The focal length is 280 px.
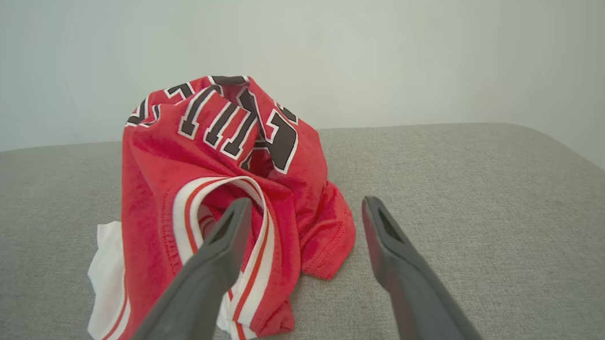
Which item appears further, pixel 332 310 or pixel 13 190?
pixel 13 190

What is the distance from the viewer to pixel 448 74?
57.5 cm

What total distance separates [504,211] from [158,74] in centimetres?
65.5

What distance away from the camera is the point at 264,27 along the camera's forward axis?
1.849 ft

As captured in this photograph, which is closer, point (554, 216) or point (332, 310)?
point (332, 310)

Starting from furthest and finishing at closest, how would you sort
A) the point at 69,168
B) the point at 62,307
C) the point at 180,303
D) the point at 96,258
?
the point at 69,168 > the point at 96,258 > the point at 62,307 > the point at 180,303

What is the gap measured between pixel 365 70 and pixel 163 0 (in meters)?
0.40

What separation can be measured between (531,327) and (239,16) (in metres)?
0.62

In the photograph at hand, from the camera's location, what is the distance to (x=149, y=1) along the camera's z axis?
1.830 feet

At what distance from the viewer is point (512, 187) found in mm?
272

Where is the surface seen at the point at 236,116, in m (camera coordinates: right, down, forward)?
(-0.048, -0.039, 0.212)

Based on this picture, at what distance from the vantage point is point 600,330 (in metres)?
0.15

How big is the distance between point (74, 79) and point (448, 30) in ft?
2.55

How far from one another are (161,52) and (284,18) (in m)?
0.26

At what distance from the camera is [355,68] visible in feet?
1.92

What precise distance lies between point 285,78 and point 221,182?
0.48m

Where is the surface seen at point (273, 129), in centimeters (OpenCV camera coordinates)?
(-2.1, -3.0, 21.5)

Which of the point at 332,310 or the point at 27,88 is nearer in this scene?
the point at 332,310

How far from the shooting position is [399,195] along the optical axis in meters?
0.27

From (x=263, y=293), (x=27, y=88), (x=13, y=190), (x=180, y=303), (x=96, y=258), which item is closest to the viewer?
(x=180, y=303)

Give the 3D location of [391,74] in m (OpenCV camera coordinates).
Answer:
(0.183, -0.194, 0.584)

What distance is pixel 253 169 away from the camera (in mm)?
217

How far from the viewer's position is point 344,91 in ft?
1.99
